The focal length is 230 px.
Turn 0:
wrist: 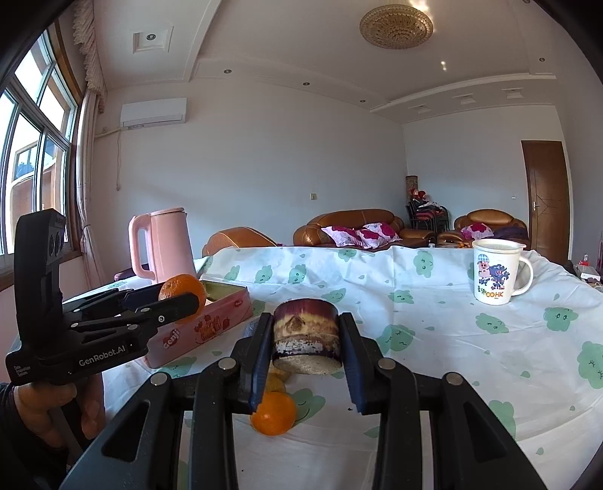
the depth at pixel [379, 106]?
3.5 metres

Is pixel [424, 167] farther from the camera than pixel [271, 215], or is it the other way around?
pixel [424, 167]

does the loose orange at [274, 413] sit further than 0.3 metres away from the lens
no

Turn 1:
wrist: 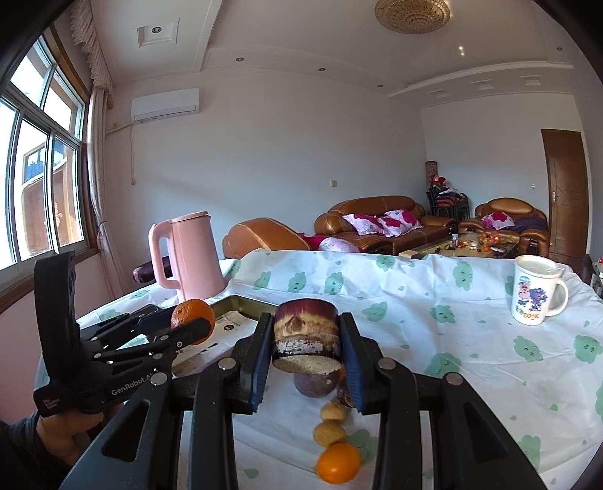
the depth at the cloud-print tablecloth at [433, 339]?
0.3 metres

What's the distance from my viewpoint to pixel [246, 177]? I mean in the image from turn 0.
2.7 metres

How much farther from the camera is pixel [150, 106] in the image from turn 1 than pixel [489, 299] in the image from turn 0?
1.4 metres

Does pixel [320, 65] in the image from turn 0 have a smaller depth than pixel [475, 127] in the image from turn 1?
yes

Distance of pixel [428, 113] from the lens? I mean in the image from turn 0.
3.4 metres

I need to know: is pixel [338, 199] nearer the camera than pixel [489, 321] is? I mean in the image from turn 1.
no

